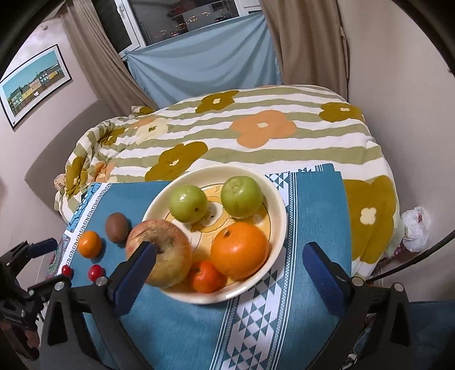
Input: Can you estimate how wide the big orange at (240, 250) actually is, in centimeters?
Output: 5.4 cm
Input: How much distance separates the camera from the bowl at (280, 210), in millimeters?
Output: 195 mm
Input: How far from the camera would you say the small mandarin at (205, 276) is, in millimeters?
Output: 166 mm
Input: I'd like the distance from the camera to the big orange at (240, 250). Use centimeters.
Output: 15.5 cm
